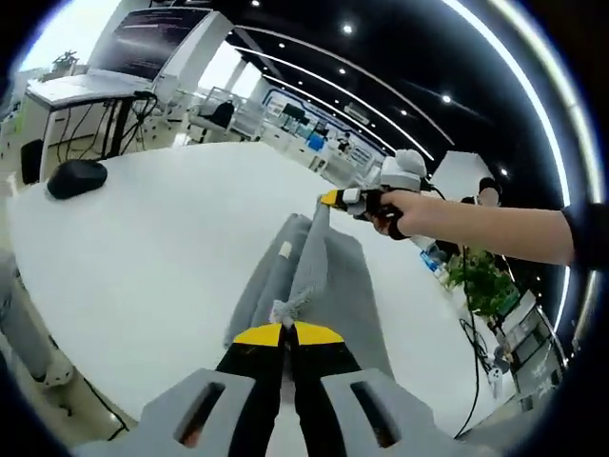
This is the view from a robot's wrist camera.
Q1. What's the 3D distance point (271,215) to point (164,375)?
a: 20.0cm
b: 32.8cm
A1. b

Q2. How far does the camera sit from point (421,284)?
a: 58.4cm
b: 190.0cm
c: 342.8cm
d: 105.3cm
A2. a

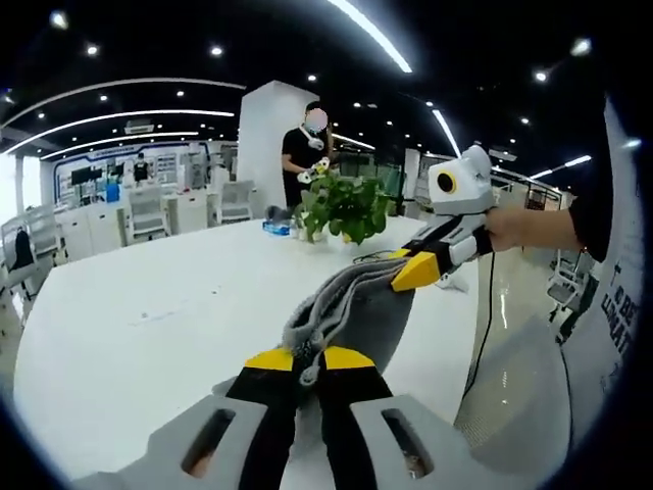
Q3. What's the 3D distance point (317,206) to point (231,268)?
a: 38.6cm
b: 76.5cm
A3. a

Q4. How far does the camera sit from point (231,268)?
a: 65.2cm
b: 123.9cm
A4. a

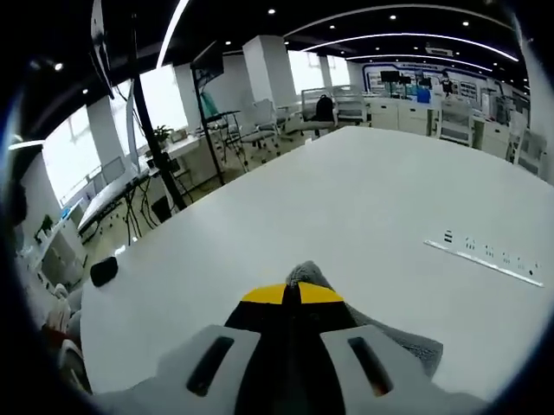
Q5. What's the 3D distance point (147,237) to point (255,170)?
a: 23.1cm
b: 34.2cm
c: 50.6cm
A5. b

Q6. How far does the camera sit from point (147,237)?
a: 32.3cm
b: 17.2cm
c: 60.8cm
d: 114.5cm
A6. a

